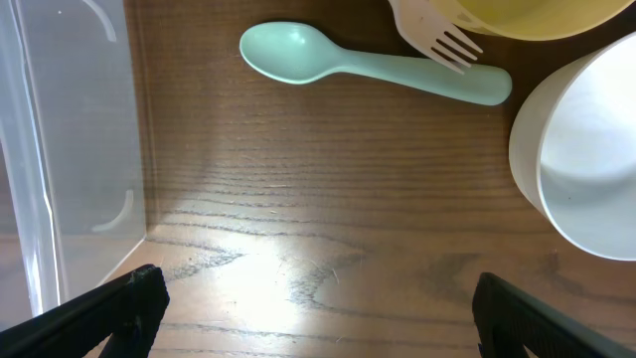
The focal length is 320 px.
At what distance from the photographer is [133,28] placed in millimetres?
187

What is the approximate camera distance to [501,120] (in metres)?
0.200

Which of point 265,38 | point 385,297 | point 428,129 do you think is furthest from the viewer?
point 385,297

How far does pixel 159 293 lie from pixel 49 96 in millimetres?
174

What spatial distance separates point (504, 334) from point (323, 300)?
161mm

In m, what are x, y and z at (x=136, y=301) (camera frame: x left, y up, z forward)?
(0.046, -0.032, 0.082)

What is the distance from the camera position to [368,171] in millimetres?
208

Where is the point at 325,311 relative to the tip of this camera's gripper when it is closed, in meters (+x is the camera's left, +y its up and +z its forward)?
(-0.008, -0.061, 0.137)

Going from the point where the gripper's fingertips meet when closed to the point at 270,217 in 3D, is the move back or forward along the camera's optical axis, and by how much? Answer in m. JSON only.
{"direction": "forward", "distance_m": 0.120}

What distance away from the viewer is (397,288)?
0.227m

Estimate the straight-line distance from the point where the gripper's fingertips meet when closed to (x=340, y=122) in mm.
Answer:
127

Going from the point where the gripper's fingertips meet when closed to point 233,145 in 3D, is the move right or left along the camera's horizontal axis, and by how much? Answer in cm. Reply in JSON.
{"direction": "left", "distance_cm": 5.1}

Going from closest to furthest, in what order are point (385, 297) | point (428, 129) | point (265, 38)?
point (265, 38) → point (428, 129) → point (385, 297)

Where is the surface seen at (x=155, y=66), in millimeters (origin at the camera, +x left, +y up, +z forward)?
(96, 67, 192)

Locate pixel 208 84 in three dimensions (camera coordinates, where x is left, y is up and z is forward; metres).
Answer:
(0.065, 0.057, 0.194)

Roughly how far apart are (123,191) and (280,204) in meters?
0.102

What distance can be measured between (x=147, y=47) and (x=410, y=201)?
188mm

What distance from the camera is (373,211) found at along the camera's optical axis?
0.702ft

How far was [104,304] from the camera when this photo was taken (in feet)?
0.230

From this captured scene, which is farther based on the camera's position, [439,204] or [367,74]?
[439,204]

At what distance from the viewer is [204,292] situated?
0.227 meters

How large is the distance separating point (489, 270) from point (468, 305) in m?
0.030

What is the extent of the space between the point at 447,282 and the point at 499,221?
0.181ft

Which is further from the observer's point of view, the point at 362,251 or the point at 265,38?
the point at 362,251

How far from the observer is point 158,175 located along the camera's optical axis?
208 millimetres

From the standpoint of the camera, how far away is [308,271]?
22.4 centimetres
